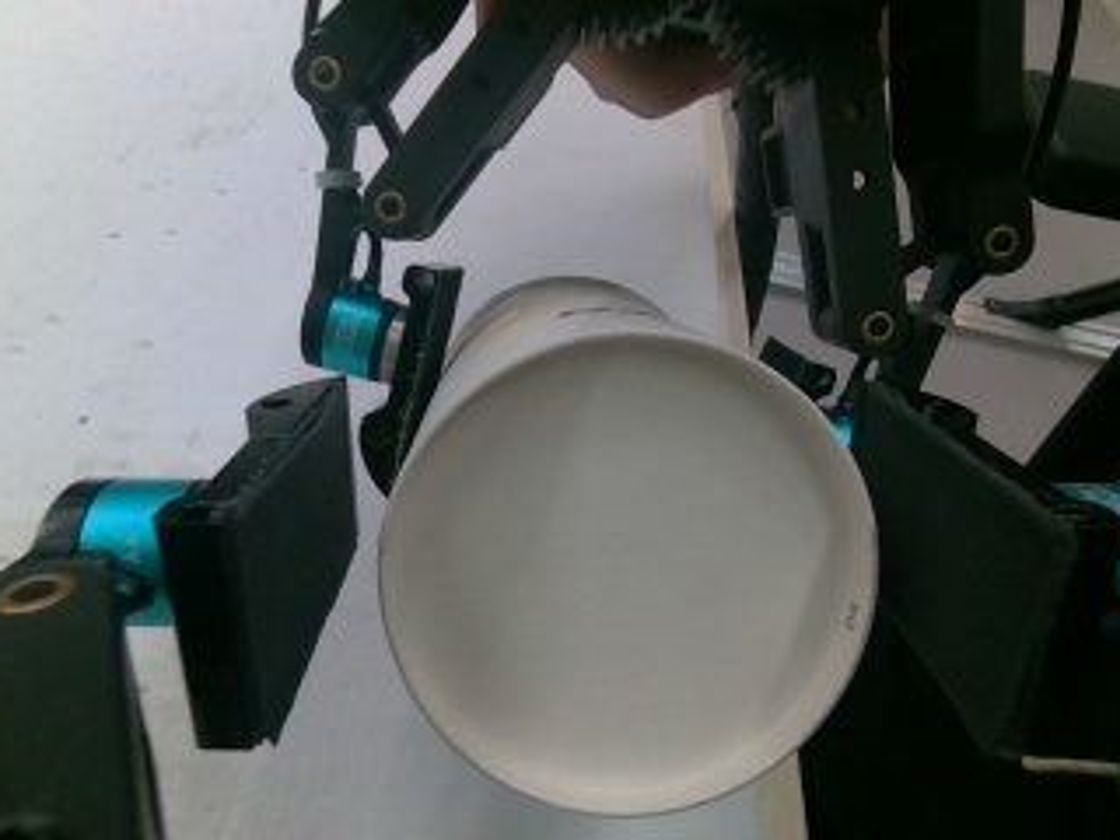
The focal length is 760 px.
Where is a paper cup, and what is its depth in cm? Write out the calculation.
Position in the image: (628, 547)
Opposite edges: (411, 459), (849, 678)
Size in pixels = sqrt((849 - 411)^2 + (678 - 459)^2) = 490 px
Physical size ≈ 5.0 cm
Depth = focal length * physical size / size in pixels = 760 * 5.0 / 490 = 7.8 cm
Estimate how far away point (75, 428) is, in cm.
22.3
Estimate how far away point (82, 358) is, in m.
0.238
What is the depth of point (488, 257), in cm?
28.8
